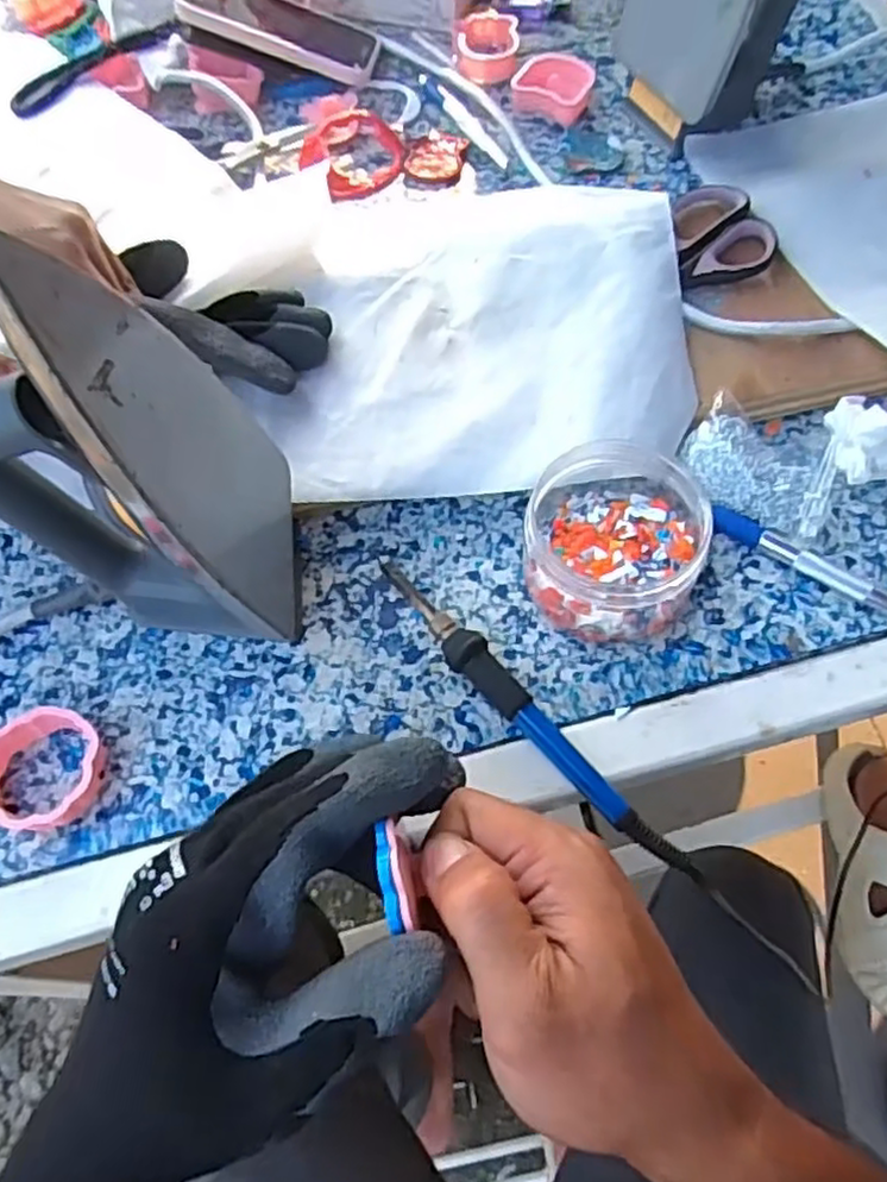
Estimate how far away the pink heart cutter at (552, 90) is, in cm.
61.7
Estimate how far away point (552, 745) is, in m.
0.38
